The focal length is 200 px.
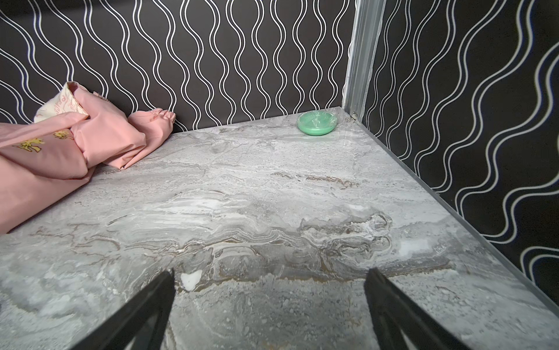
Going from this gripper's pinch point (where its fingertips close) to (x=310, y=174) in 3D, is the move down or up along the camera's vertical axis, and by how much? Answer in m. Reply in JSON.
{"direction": "up", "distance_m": 0.044}

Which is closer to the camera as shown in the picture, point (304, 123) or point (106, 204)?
point (106, 204)

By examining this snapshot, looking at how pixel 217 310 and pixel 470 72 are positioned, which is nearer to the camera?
pixel 217 310

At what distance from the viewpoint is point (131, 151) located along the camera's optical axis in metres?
0.348

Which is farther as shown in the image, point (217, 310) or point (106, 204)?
point (106, 204)

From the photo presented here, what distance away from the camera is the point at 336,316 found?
0.537 ft

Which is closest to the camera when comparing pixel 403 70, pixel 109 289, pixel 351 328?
pixel 351 328

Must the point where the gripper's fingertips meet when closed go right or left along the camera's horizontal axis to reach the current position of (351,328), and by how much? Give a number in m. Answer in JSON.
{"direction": "right", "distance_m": 0.067}

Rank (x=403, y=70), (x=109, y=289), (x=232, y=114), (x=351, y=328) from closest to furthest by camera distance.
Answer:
(x=351, y=328), (x=109, y=289), (x=403, y=70), (x=232, y=114)

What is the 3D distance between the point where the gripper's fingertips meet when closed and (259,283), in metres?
0.107

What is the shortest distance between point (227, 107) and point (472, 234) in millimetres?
449

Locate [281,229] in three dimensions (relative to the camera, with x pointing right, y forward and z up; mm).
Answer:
(13, 229, -64)

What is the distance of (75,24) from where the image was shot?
339 millimetres

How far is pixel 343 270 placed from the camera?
0.624 ft

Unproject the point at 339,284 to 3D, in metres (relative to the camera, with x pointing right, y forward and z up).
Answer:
(0.066, 0.182, -0.099)

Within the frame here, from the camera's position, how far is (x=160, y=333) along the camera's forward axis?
0.082 meters

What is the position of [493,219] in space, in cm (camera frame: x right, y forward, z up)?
(25.1, 21.9, -5.1)

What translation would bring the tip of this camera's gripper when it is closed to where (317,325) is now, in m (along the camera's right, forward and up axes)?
(0.040, 0.066, -0.069)

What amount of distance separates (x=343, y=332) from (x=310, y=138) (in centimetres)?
27.6

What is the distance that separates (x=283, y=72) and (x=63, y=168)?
0.413 m

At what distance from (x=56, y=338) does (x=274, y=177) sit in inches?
10.31

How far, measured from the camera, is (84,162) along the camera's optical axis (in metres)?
0.305

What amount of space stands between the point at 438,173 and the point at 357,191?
0.410 feet

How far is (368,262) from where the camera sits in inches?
7.63

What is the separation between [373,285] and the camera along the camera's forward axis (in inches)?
3.45

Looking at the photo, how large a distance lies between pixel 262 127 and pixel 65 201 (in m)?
0.342

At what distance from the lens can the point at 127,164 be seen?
346mm
